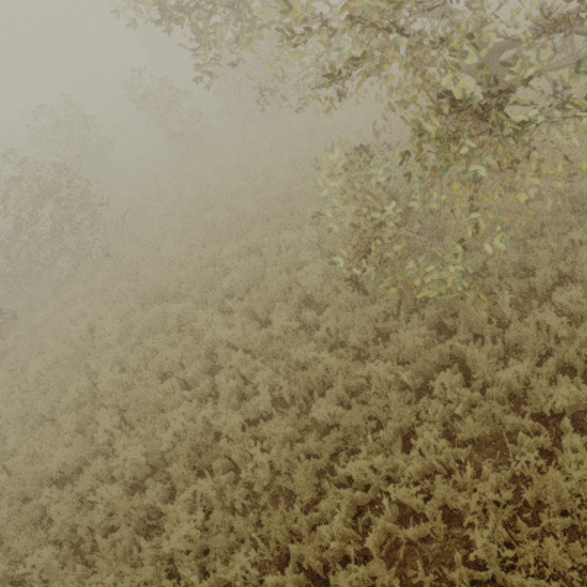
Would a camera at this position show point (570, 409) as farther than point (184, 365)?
No

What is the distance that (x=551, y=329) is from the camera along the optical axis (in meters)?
6.84

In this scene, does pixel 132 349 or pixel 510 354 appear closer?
pixel 510 354

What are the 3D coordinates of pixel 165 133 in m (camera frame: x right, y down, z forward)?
(-5.87, -7.44, 21.13)

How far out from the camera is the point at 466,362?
7.53 metres

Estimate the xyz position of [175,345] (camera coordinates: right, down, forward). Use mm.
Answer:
(-2461, 1024, 10342)

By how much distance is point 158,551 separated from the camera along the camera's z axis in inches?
283

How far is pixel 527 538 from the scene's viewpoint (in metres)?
5.58

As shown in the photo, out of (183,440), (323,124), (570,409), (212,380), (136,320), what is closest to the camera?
(570,409)

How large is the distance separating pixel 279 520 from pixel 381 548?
133cm

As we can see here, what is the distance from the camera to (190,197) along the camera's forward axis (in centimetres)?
1702

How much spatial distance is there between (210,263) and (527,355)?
8604 millimetres

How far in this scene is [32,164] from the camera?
51.7 ft

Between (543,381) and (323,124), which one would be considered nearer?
(543,381)

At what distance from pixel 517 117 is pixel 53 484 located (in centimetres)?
987

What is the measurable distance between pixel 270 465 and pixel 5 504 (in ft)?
16.5

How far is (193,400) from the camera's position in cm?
874

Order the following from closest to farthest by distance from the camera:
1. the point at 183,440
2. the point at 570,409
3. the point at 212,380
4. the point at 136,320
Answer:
the point at 570,409, the point at 183,440, the point at 212,380, the point at 136,320

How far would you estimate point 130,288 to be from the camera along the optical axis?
13.2 metres

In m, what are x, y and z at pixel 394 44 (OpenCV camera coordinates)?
(1.24, -3.04, 5.28)

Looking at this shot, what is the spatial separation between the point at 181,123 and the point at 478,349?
54.9 feet

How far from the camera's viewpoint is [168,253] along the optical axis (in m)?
13.5
